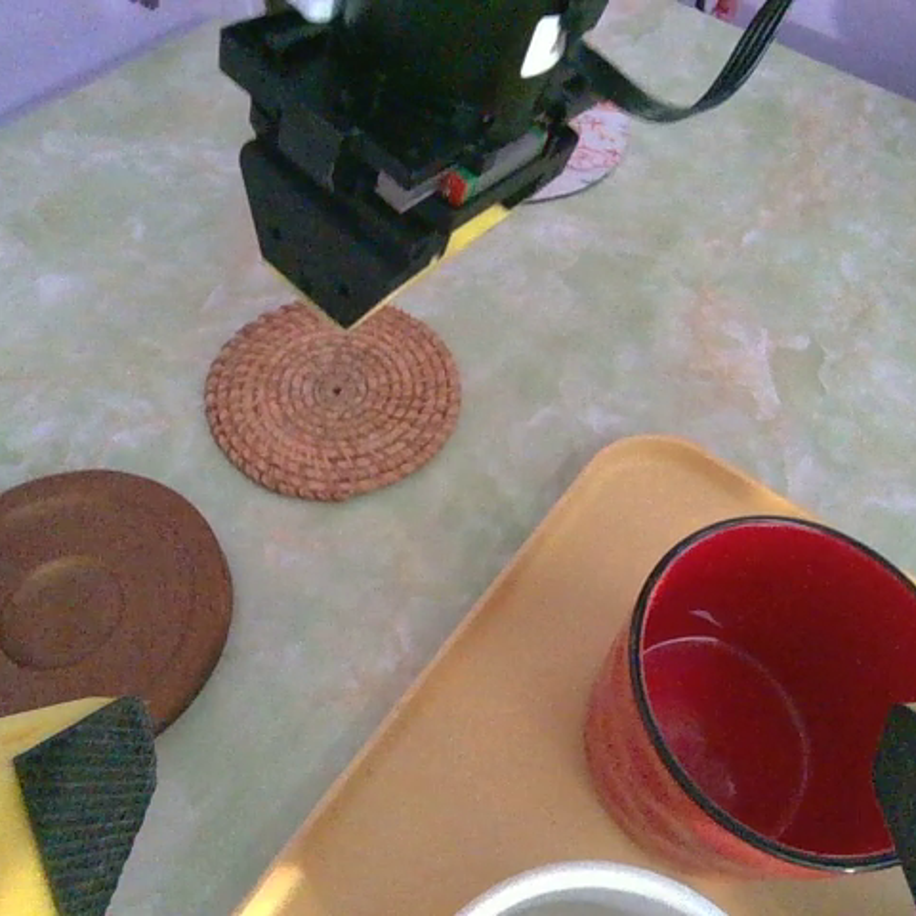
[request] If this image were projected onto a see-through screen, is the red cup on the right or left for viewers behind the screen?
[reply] left
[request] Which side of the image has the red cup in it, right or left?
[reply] right
